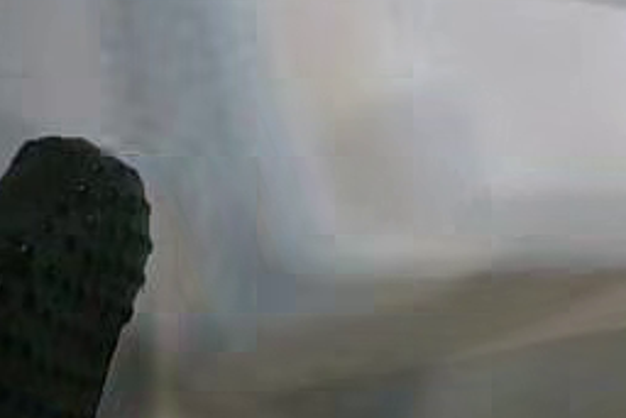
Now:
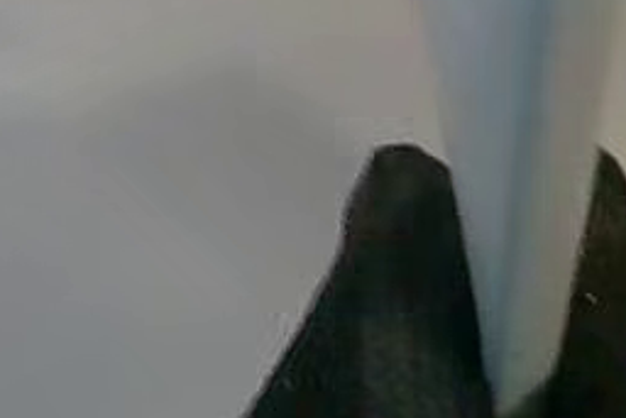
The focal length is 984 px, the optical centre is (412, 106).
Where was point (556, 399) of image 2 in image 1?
on the gripper
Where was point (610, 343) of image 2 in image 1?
on the gripper
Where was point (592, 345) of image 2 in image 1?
on the gripper
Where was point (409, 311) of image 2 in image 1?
on the gripper
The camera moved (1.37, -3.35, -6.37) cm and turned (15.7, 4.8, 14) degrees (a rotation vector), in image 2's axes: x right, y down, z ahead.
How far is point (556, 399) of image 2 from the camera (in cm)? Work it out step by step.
Match in image 1: it moves with the camera, so can't triangulate
Estimated depth ≈ 6.3 cm
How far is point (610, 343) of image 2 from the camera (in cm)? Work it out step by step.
Match in image 1: it moves with the camera, so can't triangulate
Estimated depth ≈ 6.3 cm
